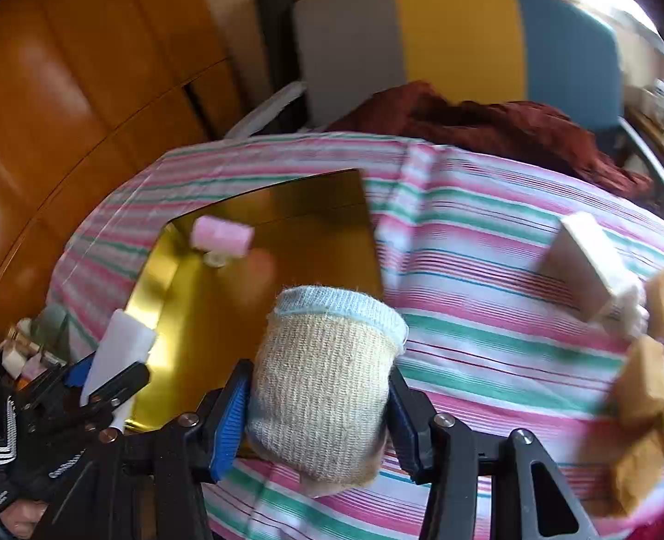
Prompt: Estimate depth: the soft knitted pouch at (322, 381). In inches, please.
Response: 3.5 inches from the camera.

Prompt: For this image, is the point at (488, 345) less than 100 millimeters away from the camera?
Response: no

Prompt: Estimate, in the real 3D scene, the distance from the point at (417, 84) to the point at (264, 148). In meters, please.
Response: I get 0.345 meters.

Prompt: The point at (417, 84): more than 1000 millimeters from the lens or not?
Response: no

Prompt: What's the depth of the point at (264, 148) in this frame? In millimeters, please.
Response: It's roughly 508 millimeters from the lens.

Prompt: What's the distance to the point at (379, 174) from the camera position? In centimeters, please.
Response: The camera is 36.8 centimeters from the point at (379, 174).

